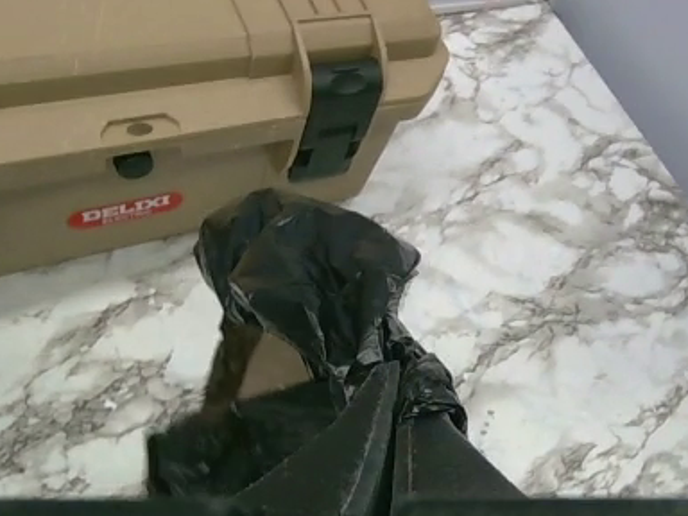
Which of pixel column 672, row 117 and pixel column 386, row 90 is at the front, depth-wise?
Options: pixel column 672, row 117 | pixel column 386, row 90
pixel column 386, row 90
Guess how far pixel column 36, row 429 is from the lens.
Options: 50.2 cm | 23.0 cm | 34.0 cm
50.2 cm
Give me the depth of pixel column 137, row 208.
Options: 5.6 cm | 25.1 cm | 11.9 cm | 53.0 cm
53.0 cm
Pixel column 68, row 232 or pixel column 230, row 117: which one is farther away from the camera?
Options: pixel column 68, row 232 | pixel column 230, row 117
pixel column 68, row 232
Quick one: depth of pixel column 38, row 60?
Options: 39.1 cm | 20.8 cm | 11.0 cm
39.1 cm
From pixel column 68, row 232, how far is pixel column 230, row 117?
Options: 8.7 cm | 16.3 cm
16.3 cm
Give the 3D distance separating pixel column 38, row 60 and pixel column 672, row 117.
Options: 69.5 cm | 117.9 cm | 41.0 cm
69.5 cm
